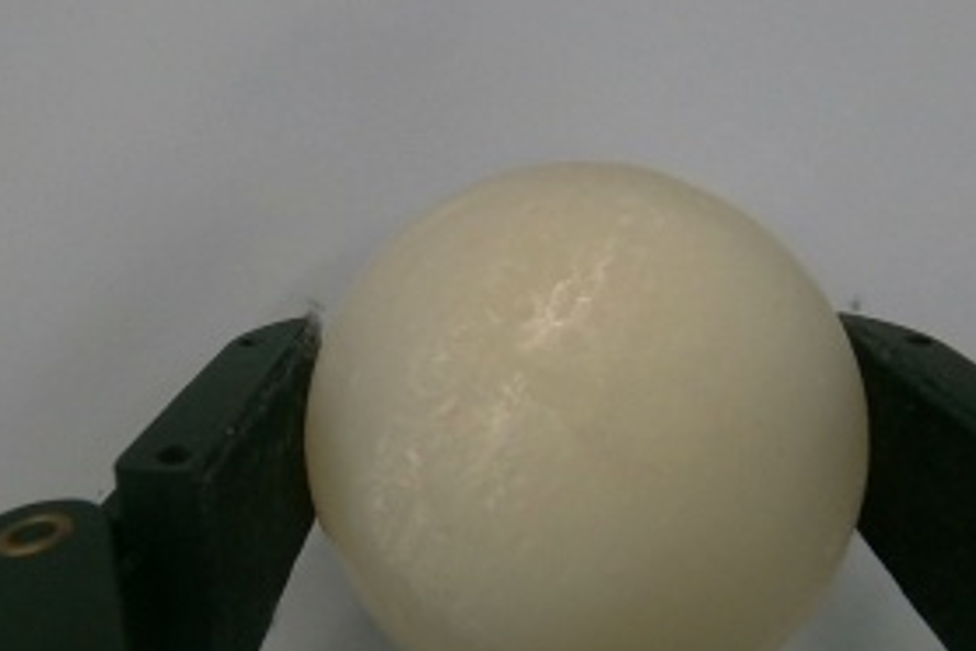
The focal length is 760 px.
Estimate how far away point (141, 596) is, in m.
0.069
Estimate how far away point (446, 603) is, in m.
0.073
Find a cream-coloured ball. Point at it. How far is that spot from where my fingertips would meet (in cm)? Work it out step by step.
Where the fingertips would meet: at (561, 372), depth ~ 11.4 cm
Cream-coloured ball: at (585, 421), depth ~ 7.4 cm
Ahead = object depth - fingertip depth = 7.4 - 11.4 = -4.0 cm
Right of the fingertips ~ -0.1 cm
Down from the fingertips ~ 0.2 cm
Distance = sqrt(ahead**2 + right**2 + down**2) = sqrt((-4.0)**2 + (-0.1)**2 + 0.2**2) = 4.0 cm
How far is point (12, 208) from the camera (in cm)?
14.4
